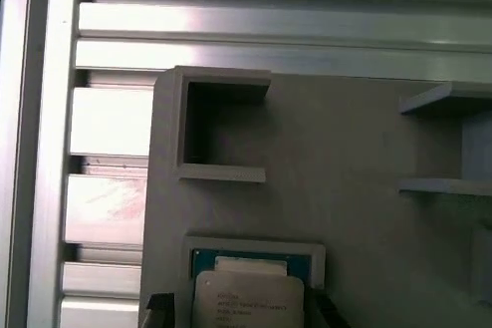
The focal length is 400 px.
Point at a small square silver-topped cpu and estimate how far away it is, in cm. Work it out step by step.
Location: (246, 314)
Endpoints: (192, 318), (303, 327)
Size in pixels = √((303 − 192)² + (327 − 318)²) = 111 px
True size ≈ 4.3 cm
Depth = focal length × true size / size in pixels = 400 × 4.3 / 111 = 15.5 cm
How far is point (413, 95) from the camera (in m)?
0.17
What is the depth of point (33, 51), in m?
0.18
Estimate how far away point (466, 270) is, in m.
0.17
